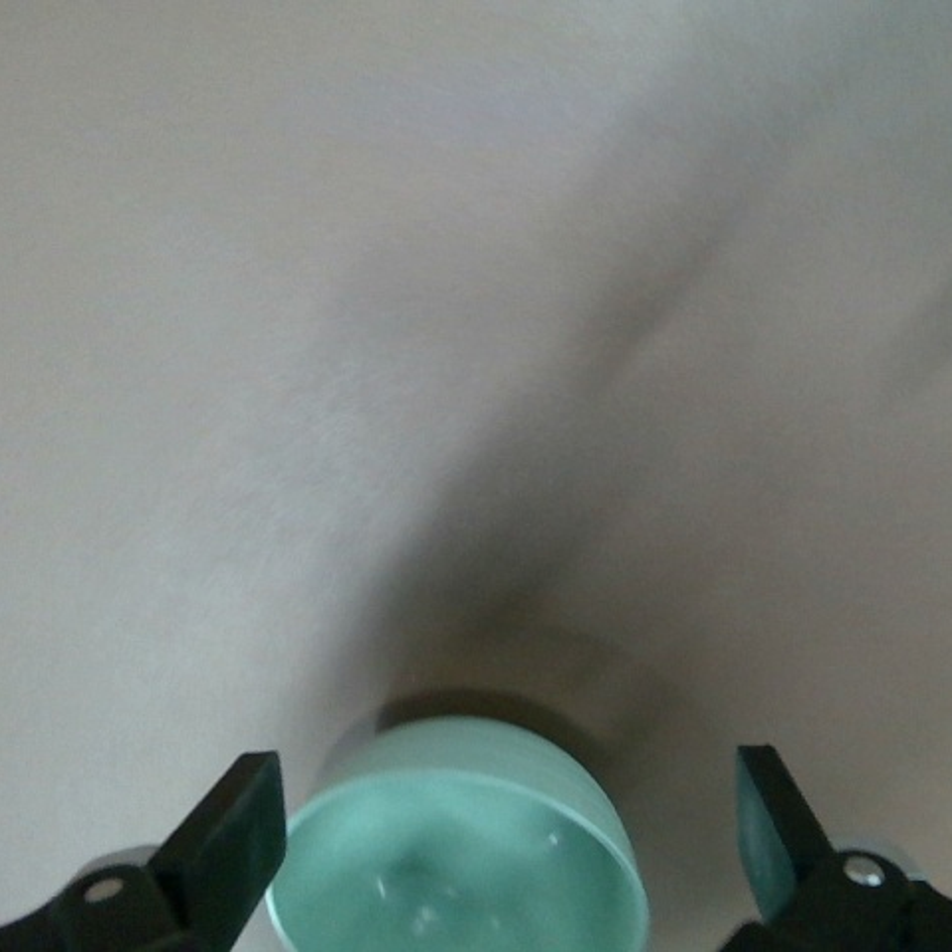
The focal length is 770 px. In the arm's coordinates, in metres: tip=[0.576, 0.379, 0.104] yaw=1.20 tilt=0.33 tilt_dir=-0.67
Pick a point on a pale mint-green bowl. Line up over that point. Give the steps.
Pale mint-green bowl: at (455, 837)
Where the gripper would land: (560, 524)
Offset right in the picture ≈ -0.041 m
Offset up in the picture ≈ -0.127 m
Picture right, in the arm's axes = (cos(yaw), sin(yaw)) = (cos(1.20), sin(1.20)) = (0.362, 0.932)
Picture up, in the arm's axes = (-sin(yaw), cos(yaw)) = (-0.932, 0.362)
Move = offset right × picture right + offset up × picture up = -0.041 × (0.362, 0.932) + (-0.127) × (-0.932, 0.362) = (0.104, -0.084) m
New position = tip + move = (0.576, 0.379) + (0.104, -0.084) = (0.680, 0.295) m
Distance to move = √(0.104² + (-0.084)²) = 0.134 m
Lined up before moving (within 0.02 m)? 0.134 ≥ 0.02, so no
